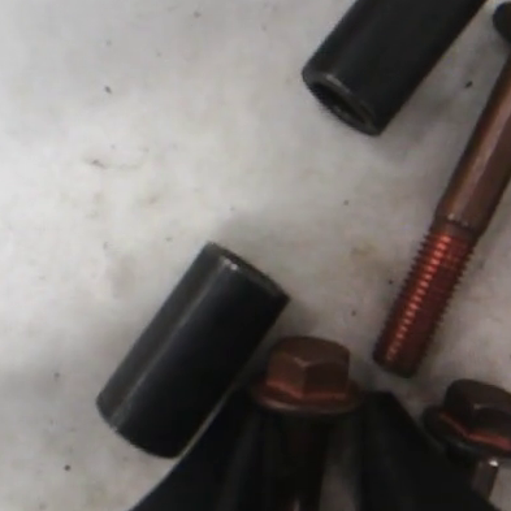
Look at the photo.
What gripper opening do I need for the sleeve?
About 1.6 centimetres

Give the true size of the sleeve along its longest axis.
About 3.3 centimetres

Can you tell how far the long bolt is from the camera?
About 10.9 centimetres

